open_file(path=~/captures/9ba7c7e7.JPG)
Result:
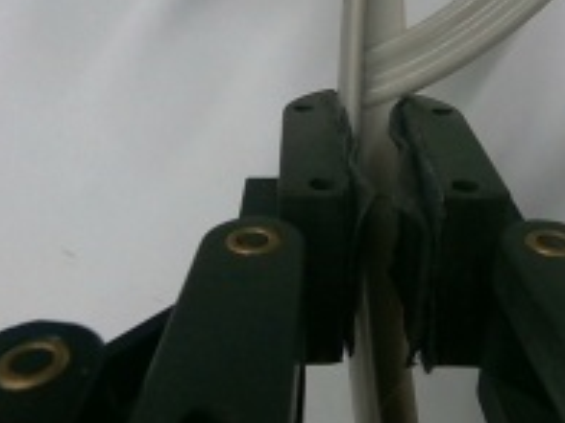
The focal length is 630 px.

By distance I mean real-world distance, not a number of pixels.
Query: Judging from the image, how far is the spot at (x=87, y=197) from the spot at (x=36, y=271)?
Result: ~2.4 cm
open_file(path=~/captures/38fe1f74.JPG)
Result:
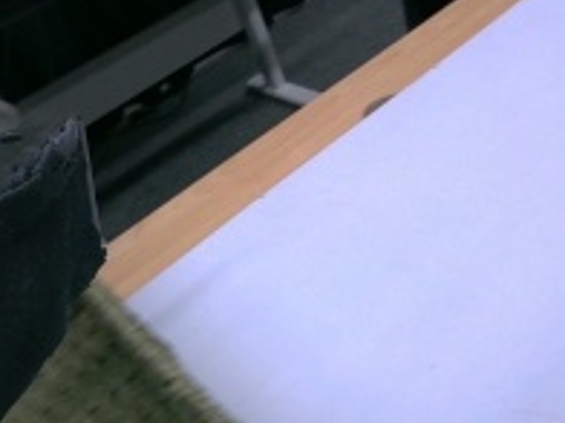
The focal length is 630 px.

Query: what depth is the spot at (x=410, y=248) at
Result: ~37.8 cm
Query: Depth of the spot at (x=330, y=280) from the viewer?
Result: ~38.0 cm
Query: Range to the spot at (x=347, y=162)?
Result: ~46.8 cm
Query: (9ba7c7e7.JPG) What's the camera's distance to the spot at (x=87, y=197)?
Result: ~17.3 cm
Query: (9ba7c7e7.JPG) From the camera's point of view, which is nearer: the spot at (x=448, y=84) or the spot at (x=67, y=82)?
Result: the spot at (x=448, y=84)
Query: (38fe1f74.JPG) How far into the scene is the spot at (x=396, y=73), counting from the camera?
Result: ~57.8 cm
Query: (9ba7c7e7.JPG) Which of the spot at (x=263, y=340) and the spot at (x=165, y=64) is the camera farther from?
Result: the spot at (x=165, y=64)
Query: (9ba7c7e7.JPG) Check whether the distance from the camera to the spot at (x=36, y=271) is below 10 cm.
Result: no
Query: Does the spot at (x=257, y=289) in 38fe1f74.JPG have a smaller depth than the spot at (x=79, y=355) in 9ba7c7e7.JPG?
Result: no
